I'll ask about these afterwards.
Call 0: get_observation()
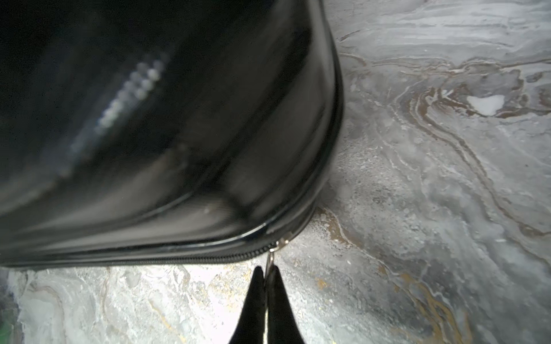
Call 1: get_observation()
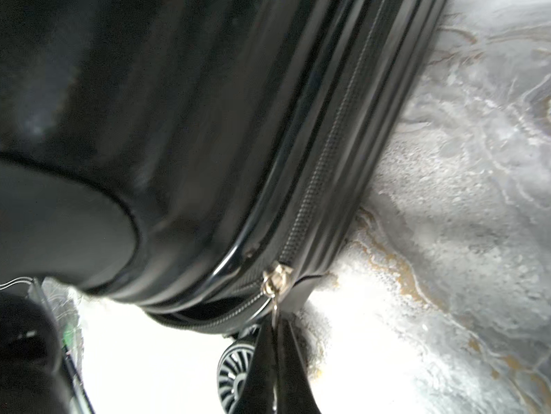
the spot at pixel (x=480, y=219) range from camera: 5 in
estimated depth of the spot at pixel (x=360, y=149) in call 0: 7 in
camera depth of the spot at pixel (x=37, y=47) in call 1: 2 in
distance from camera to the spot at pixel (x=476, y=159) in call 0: 6 in
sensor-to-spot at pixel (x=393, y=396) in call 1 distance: 6 in
